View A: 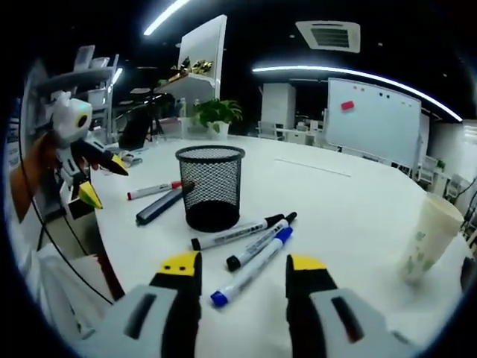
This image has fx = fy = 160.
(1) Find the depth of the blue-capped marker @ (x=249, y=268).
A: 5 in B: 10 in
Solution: A
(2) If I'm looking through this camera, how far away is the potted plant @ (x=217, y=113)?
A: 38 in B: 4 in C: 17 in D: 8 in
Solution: A
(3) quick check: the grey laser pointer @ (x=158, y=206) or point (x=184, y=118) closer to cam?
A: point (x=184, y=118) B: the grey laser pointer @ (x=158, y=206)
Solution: B
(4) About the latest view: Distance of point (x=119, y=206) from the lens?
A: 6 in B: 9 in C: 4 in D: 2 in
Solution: B
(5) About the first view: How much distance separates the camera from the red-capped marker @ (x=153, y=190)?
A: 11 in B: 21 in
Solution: A
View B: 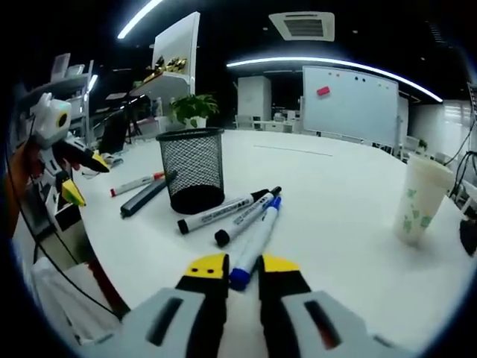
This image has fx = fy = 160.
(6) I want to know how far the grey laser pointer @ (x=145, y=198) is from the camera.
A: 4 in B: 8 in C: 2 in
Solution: B
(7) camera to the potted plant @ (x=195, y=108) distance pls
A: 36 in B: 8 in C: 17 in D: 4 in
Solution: A
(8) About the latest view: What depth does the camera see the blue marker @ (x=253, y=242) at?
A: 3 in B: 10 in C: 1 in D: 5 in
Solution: D
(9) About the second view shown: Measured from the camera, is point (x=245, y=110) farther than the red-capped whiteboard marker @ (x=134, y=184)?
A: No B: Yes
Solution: B
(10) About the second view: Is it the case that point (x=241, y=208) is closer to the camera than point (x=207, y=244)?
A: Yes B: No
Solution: B
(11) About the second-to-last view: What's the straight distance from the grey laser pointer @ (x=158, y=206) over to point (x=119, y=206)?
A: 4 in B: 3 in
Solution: A
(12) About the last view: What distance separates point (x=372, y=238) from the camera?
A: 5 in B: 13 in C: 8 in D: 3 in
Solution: A
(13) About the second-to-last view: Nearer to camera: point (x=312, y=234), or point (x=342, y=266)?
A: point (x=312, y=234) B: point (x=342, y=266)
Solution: B
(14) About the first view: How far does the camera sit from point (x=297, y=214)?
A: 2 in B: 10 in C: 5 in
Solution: B
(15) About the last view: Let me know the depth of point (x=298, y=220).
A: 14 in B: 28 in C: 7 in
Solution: C
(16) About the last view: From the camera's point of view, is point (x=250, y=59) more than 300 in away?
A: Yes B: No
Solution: B
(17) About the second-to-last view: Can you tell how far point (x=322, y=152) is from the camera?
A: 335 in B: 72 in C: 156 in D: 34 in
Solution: D
